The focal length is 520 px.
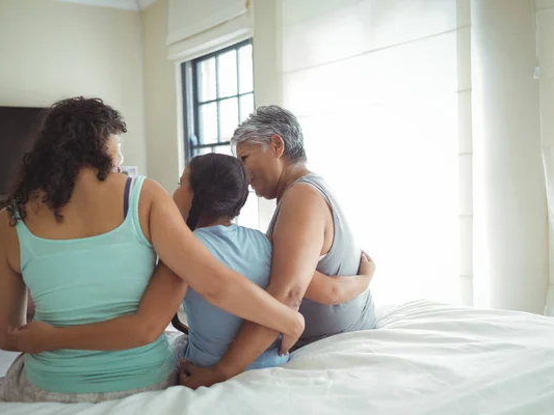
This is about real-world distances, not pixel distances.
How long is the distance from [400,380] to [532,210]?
1.36m

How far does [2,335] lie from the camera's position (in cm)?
120

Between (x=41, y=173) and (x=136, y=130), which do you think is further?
(x=136, y=130)

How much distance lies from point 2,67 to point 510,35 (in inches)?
163

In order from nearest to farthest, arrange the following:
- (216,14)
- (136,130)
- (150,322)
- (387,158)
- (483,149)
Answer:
(150,322) → (483,149) → (387,158) → (216,14) → (136,130)

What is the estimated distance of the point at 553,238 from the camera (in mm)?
2022

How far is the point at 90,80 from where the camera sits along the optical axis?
4.94 metres

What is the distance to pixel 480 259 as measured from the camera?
89.0 inches

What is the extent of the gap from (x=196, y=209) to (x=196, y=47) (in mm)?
3197

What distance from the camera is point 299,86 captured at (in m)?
3.24

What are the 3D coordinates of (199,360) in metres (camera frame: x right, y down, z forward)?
(-0.20, 0.39, 1.33)

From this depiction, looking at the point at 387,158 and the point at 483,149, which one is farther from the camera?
the point at 387,158

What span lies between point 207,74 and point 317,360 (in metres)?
3.72

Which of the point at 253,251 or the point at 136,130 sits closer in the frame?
the point at 253,251

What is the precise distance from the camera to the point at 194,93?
4.72 metres

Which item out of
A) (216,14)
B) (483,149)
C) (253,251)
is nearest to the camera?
(253,251)

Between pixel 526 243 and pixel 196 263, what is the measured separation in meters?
1.57

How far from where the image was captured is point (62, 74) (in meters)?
4.80

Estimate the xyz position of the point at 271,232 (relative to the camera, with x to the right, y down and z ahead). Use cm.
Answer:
(-2, 8, 160)

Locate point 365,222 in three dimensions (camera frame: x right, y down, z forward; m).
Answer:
(0.48, 0.08, 2.80)

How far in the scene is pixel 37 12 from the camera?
4683 millimetres

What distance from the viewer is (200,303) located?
4.22 feet

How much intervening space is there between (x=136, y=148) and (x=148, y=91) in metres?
0.58
